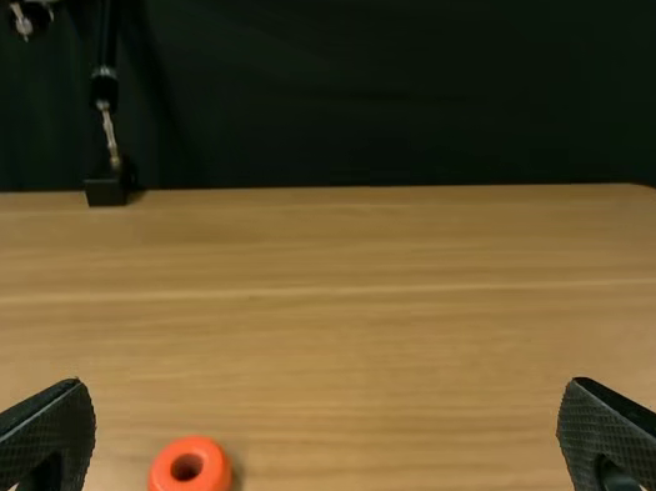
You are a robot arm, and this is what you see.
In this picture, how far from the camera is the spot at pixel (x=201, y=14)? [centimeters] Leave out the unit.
62.2
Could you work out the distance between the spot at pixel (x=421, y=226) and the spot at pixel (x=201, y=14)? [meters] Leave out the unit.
0.399
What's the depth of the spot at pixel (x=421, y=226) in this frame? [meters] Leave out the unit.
0.542
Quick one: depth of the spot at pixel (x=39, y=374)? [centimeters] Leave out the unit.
34.2
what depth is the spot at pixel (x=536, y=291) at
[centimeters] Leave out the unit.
43.2
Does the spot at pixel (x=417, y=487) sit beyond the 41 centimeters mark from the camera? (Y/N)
N.
